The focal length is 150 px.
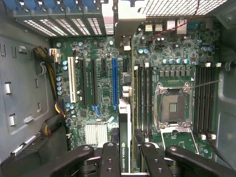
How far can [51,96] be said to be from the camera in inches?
10.83

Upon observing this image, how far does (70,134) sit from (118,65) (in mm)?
171

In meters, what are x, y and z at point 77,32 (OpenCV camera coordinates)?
(-0.069, -0.098, 0.246)

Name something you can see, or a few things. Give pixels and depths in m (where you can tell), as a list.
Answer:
- gpu (124,121)
- green motherboard (88,49): 0.278 m

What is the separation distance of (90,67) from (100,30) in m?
0.074

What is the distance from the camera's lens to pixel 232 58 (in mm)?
254

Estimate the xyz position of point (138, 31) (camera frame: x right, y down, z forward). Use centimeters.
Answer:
(3.9, -11.0, 27.3)

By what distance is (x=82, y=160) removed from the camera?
3.62 inches

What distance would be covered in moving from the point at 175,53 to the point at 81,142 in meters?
0.261

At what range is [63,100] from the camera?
0.285 metres

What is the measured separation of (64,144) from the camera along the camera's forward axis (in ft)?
0.887

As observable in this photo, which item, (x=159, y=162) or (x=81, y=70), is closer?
(x=159, y=162)

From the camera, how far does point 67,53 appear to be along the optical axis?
0.277m

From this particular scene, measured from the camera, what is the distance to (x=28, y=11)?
0.541ft

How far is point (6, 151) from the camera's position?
0.159 m

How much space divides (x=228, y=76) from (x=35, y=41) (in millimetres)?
343

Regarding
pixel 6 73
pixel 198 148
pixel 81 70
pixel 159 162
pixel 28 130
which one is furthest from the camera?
pixel 198 148

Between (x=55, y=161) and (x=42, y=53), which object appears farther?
(x=42, y=53)
